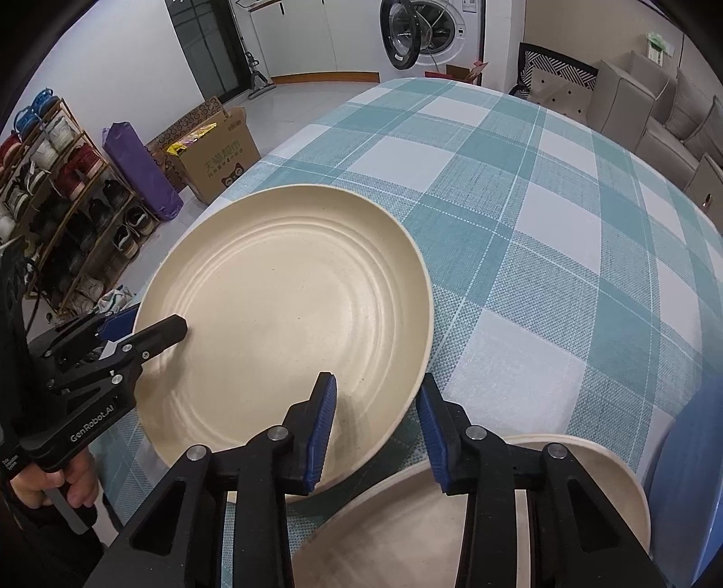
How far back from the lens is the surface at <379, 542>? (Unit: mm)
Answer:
97 millimeters
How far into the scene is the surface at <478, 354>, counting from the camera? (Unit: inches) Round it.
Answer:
6 inches
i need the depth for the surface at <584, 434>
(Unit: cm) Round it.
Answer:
11 centimeters
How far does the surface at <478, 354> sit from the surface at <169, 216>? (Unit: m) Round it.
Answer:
1.36 meters
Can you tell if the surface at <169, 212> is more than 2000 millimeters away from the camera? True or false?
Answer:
False
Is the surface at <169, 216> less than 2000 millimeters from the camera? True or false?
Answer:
True
